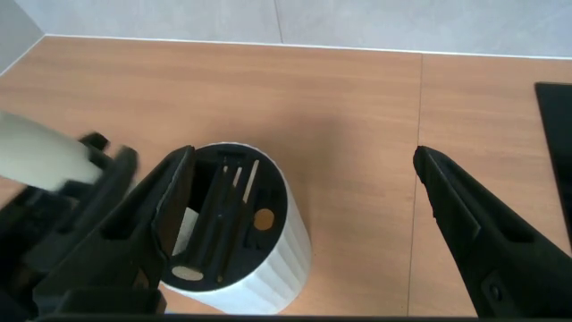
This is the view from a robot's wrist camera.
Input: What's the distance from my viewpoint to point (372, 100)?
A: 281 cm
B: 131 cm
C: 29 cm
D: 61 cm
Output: D
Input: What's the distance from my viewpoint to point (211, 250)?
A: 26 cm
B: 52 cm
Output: A
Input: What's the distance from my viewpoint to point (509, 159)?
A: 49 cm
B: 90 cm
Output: A
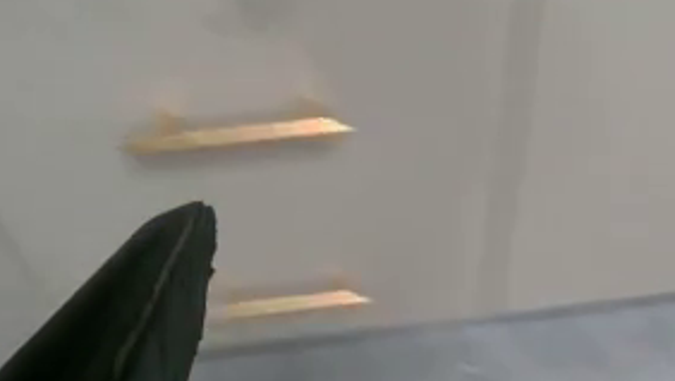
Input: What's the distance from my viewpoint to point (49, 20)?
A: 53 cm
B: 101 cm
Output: A
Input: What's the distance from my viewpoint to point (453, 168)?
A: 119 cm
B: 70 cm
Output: B
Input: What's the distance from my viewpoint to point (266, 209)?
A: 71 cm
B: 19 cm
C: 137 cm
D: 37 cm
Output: A
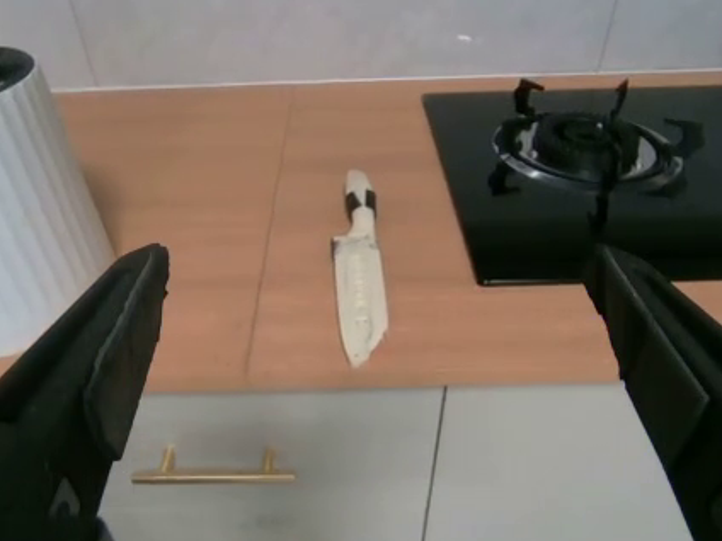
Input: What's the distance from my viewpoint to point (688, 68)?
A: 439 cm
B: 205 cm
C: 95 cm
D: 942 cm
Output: C
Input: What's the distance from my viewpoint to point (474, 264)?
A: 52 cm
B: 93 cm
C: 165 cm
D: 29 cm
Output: A
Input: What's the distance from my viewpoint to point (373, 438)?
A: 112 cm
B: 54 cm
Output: B
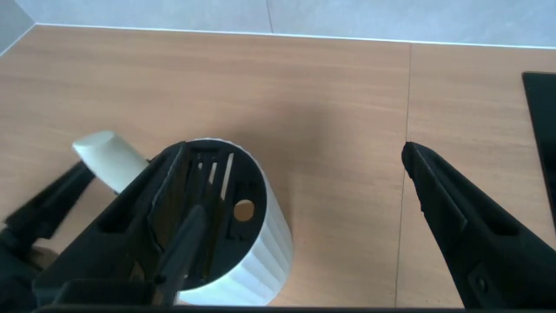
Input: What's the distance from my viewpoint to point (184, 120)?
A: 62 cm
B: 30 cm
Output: A
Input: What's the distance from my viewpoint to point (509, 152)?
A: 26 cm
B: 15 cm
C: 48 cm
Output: C
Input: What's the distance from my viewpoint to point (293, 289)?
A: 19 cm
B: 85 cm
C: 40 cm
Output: C
